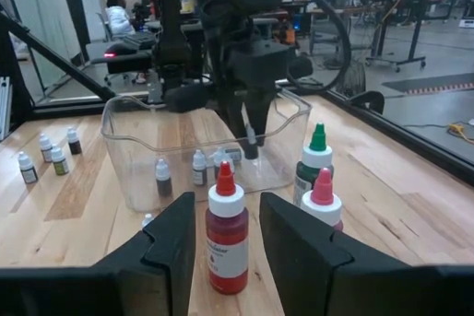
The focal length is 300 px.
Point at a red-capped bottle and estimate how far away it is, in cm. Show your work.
Pixel: (226, 232)
Edges: (206, 228), (248, 228)
Span in the image = 248 − 206 = 42 px
Actual span ≈ 3.3 cm
Depth = focal length × actual span ÷ span in the image = 300 × 3.3 ÷ 42 = 23.6 cm
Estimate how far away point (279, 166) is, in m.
0.376
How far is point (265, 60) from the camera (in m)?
0.298
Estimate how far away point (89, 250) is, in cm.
31.6
